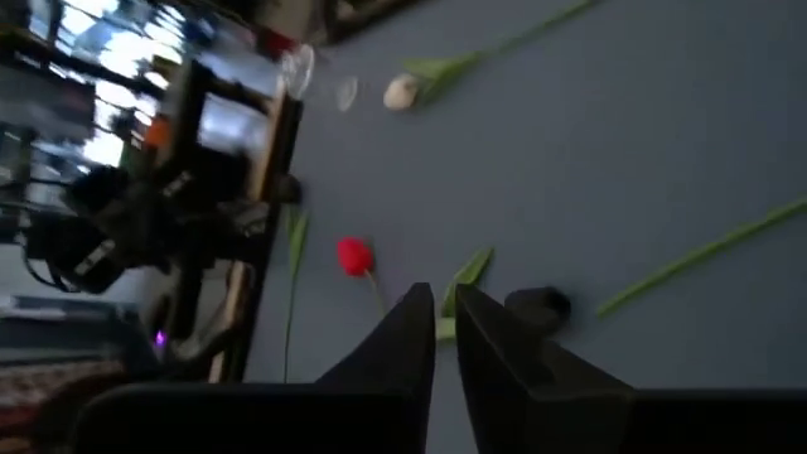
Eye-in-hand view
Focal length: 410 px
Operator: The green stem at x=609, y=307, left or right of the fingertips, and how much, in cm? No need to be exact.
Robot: The side-to-side move that centers the gripper on the green stem at x=609, y=307 is 11 cm to the right.
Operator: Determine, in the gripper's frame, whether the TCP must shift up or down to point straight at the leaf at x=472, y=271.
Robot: To aim directly at the leaf at x=472, y=271, the end effector must shift, in its own frame, down.
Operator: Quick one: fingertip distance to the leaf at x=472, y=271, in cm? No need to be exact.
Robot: The leaf at x=472, y=271 lies roughly 23 cm from the fingertips.
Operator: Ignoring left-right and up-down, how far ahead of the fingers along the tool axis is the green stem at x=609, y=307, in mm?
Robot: Along where the gripper points, the separation between its tips and the green stem at x=609, y=307 is 123 mm.
